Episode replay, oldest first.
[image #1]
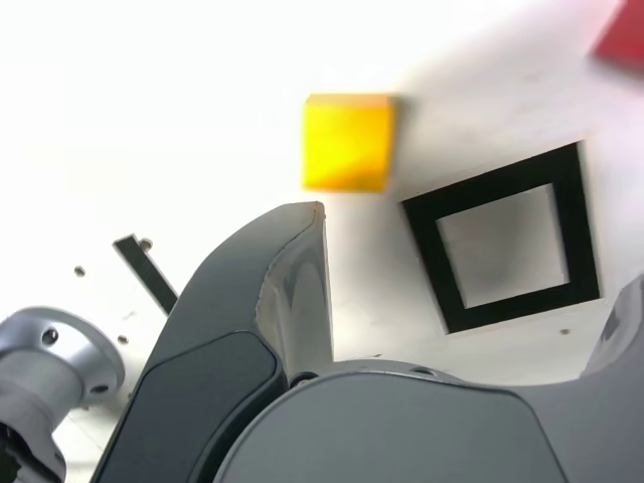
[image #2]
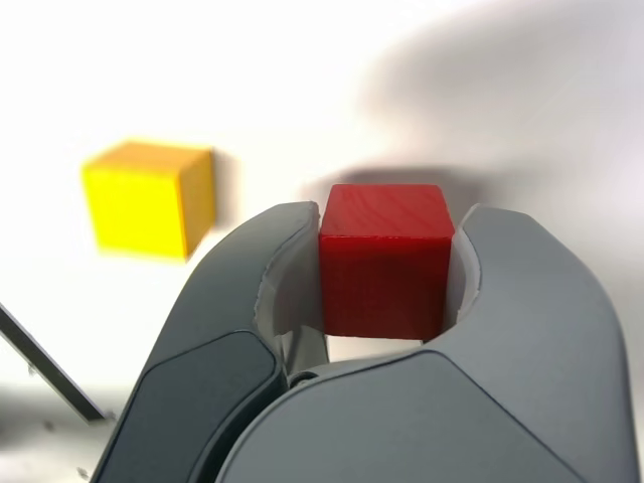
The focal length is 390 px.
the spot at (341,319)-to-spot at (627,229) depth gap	0.056 meters
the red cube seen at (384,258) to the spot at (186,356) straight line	0.062 meters
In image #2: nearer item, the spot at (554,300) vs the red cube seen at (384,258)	The spot at (554,300)
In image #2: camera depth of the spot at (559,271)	0.076 meters
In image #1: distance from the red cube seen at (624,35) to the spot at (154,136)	0.243 meters
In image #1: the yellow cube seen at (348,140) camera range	0.176 meters
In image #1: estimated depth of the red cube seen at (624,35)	0.177 meters
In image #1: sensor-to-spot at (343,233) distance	0.245 meters
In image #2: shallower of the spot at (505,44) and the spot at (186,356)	The spot at (186,356)
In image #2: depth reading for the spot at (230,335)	0.075 meters
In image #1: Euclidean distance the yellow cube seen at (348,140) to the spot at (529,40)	0.099 meters
